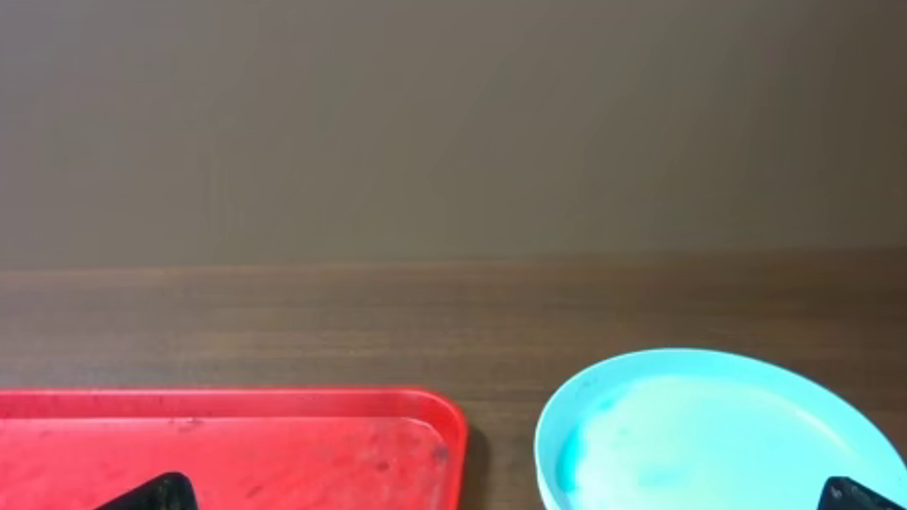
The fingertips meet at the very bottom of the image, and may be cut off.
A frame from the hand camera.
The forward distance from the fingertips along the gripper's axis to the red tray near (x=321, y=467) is 21.6 cm.
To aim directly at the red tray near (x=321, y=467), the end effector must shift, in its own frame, down.
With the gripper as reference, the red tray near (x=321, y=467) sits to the left.
